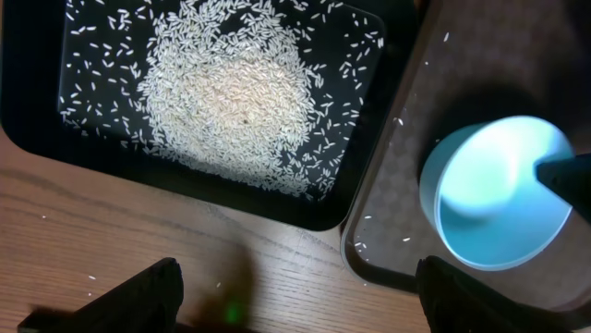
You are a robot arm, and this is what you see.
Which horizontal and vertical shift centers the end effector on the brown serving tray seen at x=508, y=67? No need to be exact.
177 millimeters right, 37 millimeters up
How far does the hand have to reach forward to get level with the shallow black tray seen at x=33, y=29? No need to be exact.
roughly 170 millimeters
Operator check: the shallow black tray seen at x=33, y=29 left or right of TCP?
left
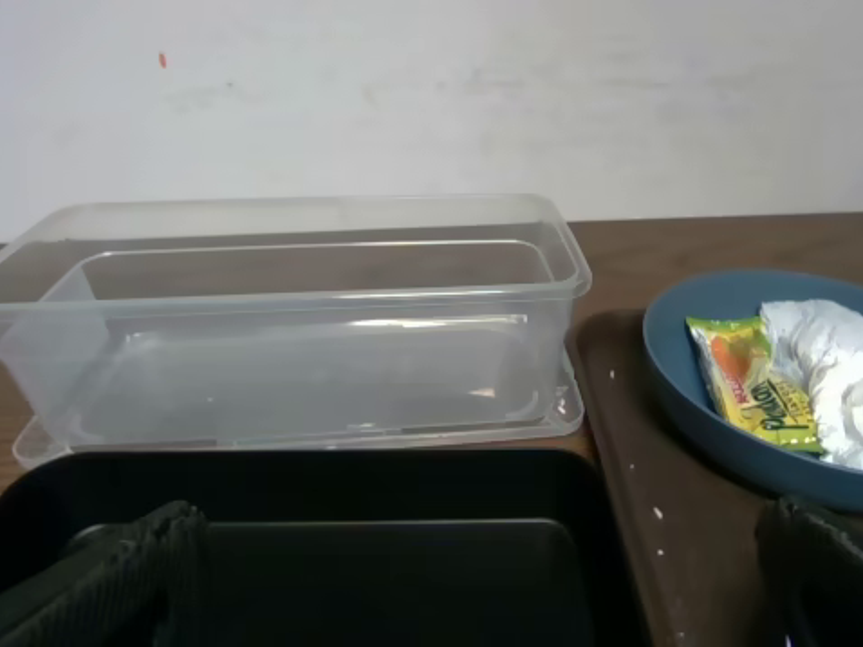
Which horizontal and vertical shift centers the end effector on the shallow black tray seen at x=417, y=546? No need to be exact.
30 millimeters left, 150 millimeters down
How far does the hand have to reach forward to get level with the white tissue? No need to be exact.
roughly 242 millimeters
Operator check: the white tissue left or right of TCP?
right
